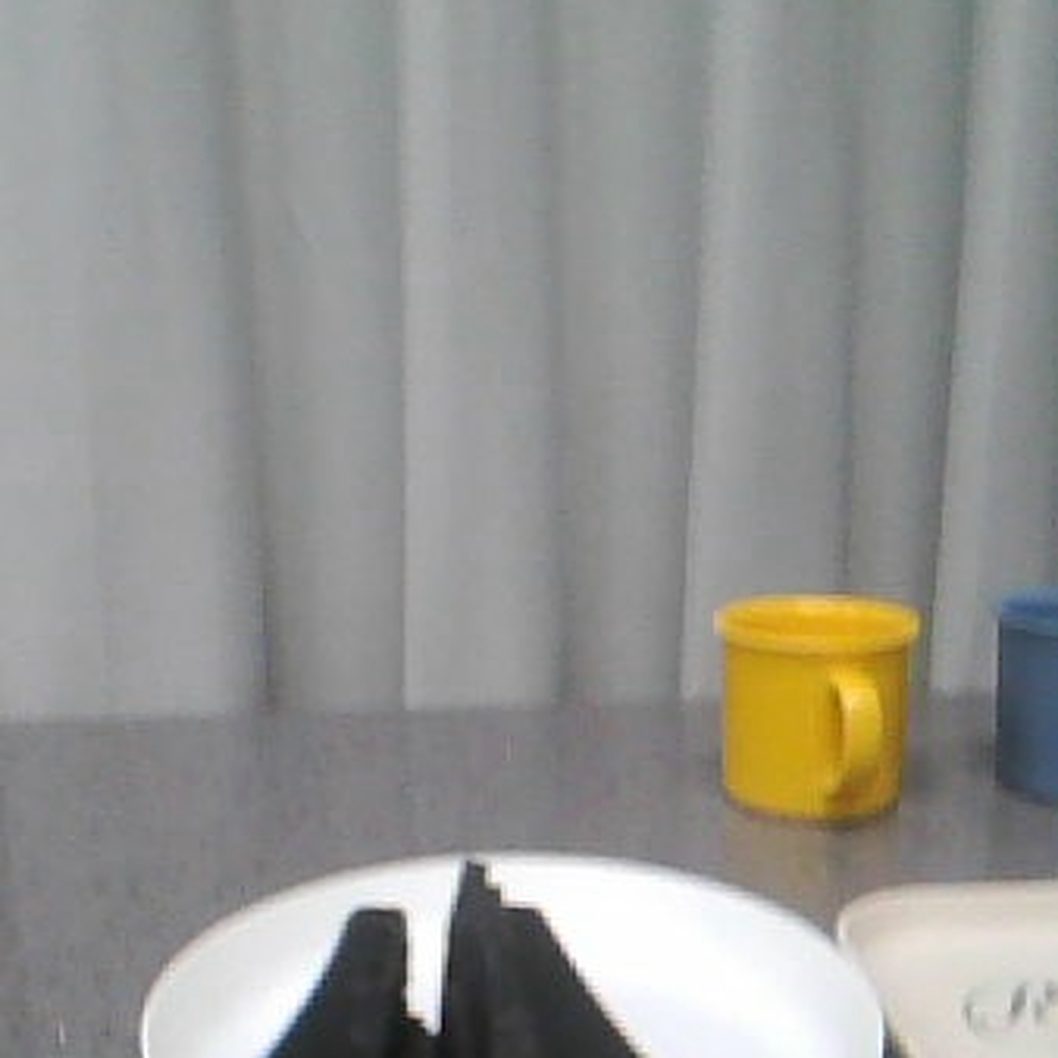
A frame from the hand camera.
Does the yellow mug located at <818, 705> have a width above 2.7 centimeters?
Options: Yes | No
Yes
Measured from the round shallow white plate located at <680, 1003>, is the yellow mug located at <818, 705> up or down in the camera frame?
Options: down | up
up
